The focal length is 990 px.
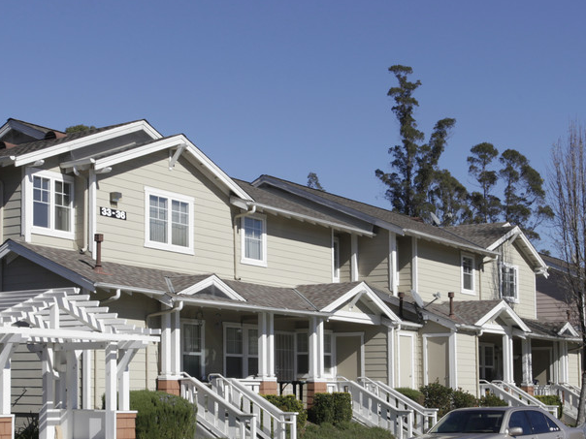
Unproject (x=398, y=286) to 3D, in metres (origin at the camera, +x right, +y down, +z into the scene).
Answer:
(3.54, 2.25, 33.26)

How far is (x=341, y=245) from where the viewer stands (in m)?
32.8

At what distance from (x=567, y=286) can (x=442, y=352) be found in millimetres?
4568

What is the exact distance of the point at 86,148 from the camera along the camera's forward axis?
23.3 meters

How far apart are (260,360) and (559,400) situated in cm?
1567

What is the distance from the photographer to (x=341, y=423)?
81.8 feet

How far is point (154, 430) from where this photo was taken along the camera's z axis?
19.1 metres

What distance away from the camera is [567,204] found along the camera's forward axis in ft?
101

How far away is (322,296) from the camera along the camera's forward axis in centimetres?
2713

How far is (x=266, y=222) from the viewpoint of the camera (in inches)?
1108

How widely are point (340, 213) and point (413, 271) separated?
3149mm

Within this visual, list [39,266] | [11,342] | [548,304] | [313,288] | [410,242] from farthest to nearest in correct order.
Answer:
1. [548,304]
2. [410,242]
3. [313,288]
4. [39,266]
5. [11,342]

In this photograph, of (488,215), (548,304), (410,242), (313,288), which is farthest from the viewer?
(488,215)

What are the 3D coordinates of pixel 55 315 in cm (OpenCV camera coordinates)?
(-420, 170, 1748)

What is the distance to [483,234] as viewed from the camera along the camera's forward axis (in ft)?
128

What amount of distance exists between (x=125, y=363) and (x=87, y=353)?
7.53ft

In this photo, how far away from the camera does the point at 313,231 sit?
3048 cm

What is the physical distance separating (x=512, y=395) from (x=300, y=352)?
8.54 metres

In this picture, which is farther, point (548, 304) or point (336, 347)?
point (548, 304)

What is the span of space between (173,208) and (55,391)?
700 cm

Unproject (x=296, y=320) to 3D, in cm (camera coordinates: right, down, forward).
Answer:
(10, 291, 2851)

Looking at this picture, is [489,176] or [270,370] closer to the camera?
[270,370]

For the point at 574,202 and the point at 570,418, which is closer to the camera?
the point at 574,202
